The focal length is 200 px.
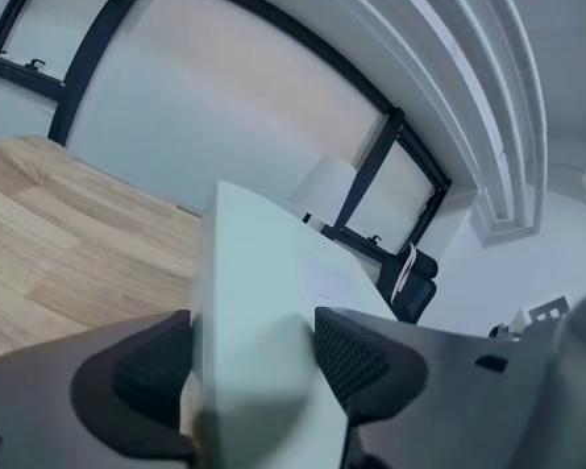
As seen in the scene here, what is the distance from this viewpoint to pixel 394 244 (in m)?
1.65

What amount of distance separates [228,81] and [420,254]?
168.7 centimetres

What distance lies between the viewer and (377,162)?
1.19 m

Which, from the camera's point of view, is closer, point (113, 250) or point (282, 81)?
point (113, 250)

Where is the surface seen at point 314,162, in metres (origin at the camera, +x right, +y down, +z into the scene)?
(0.128, -0.407, 1.100)

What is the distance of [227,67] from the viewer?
73.0cm

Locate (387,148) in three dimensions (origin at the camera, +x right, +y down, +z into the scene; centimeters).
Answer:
(61.5, -52.9, 116.6)

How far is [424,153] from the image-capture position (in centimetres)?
129.5

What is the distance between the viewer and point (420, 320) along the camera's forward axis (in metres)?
1.41

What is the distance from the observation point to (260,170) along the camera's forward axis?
100.3 cm

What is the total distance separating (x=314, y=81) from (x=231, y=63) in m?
0.45

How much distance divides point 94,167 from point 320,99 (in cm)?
109.9

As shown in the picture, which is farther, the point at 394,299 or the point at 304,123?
the point at 394,299

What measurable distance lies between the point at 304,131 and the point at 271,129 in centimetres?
18.7

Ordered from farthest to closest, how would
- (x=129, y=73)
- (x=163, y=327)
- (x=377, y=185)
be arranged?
(x=377, y=185), (x=129, y=73), (x=163, y=327)

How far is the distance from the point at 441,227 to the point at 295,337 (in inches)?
74.59

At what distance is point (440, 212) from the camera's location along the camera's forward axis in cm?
156.8

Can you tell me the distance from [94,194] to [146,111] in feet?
2.08

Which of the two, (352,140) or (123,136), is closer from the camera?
(123,136)

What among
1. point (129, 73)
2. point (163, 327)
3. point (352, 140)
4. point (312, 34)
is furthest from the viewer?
point (352, 140)

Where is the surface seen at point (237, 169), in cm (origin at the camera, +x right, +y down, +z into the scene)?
(-27.9, -33.7, 95.8)

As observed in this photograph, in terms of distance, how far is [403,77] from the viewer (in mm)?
787

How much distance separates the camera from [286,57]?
2.635ft
